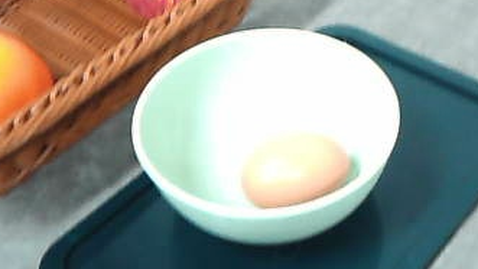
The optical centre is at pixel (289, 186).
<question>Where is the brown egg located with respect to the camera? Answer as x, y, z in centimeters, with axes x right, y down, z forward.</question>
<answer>[0.4, -1.0, 32.6]</answer>
